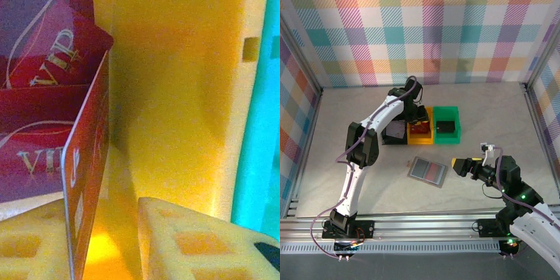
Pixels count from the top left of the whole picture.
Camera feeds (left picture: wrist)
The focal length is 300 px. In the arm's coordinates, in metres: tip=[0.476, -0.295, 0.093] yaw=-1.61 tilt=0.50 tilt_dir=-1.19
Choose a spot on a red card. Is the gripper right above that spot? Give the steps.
Red card: pixel (86, 159)
Spot straight below the gripper: (88, 190)
Gap right in the image ≈ -0.002 m
Gap up in the image ≈ 0.014 m
Image right, in the arm's axes = (cos(yaw), sin(yaw)) = (cos(-1.61), sin(-1.61)) = (-0.039, -0.999)
Image up, in the arm's axes = (-sin(yaw), cos(yaw)) = (0.999, -0.039)
Move = gap right × image right + gap up × image up = -0.002 × (-0.039, -0.999) + 0.014 × (0.999, -0.039) = (0.014, 0.001) m
Goal = tip + move = (0.476, -0.295) + (0.014, 0.001) = (0.490, -0.294) m
Distance to move = √(0.014² + 0.001²) = 0.014 m
Lined up (within 0.02 m)? 0.014 < 0.02, so yes
